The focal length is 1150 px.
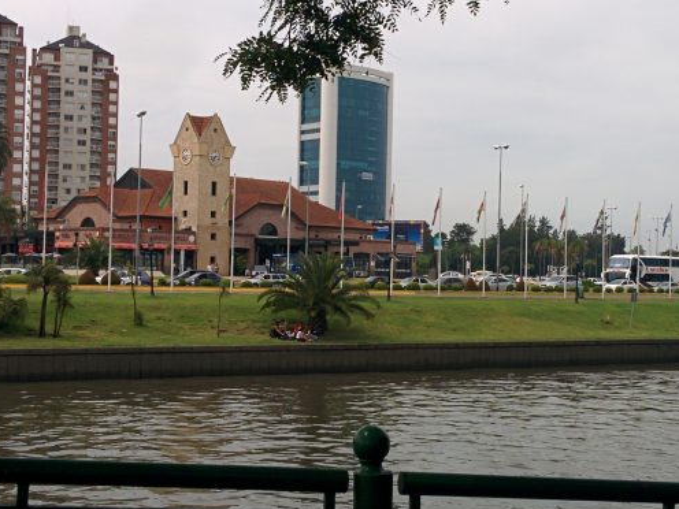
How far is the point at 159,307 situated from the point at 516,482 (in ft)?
152

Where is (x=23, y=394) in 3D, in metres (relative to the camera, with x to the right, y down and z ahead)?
(-8.96, 3.98, 33.33)

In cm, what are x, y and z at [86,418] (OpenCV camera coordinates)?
(-615, 399, 2856)

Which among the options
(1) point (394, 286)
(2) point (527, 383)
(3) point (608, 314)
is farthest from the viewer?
(1) point (394, 286)

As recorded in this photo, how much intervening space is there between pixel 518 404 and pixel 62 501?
18046mm

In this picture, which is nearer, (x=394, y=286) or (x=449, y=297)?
(x=449, y=297)

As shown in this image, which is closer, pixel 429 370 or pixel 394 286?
pixel 429 370

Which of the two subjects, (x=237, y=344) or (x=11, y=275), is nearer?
(x=237, y=344)

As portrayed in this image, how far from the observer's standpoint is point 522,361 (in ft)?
153

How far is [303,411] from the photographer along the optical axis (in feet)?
101

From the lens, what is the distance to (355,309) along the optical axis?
46.9 meters

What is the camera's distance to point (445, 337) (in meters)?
49.7

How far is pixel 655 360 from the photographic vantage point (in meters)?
50.4

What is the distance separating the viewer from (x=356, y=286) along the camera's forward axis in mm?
62805

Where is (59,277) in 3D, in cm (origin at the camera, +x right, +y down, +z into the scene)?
(-995, 79, 4150)

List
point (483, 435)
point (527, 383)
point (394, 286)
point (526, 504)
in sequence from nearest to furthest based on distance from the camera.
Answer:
point (526, 504), point (483, 435), point (527, 383), point (394, 286)

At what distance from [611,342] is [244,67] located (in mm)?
44681

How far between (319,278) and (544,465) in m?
24.6

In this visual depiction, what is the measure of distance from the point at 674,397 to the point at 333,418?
12.8 metres

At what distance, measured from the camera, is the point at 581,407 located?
3311 cm

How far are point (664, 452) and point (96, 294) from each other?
32837 mm

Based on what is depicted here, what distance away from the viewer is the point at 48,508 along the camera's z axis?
12.1 ft

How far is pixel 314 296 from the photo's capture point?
46404mm
